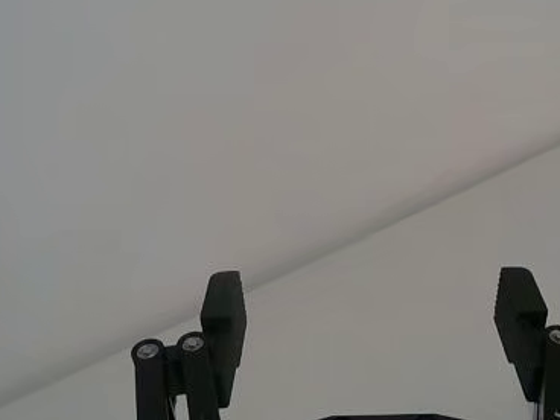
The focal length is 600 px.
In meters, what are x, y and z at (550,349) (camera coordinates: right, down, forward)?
(0.063, 0.032, 0.133)

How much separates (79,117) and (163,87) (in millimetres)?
52

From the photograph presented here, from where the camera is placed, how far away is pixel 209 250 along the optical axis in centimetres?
43.5

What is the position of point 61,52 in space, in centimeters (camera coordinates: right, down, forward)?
(-12.0, -8.8, 34.9)

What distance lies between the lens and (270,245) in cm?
45.5

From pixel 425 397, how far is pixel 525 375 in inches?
7.13

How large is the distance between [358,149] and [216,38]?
140 millimetres

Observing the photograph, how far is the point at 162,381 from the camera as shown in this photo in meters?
0.14

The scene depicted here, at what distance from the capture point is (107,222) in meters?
0.40

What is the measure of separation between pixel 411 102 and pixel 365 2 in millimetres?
89

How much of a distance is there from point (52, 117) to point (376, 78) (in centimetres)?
22.5

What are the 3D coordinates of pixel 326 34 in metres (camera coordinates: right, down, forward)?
(0.033, -0.122, 0.415)

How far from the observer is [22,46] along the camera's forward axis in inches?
13.36

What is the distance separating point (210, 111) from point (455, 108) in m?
0.21

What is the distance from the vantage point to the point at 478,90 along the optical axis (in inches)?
19.36

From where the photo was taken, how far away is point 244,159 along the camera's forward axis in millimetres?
420

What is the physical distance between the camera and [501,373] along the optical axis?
0.31 metres

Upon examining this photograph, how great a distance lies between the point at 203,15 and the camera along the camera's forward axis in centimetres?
37.5
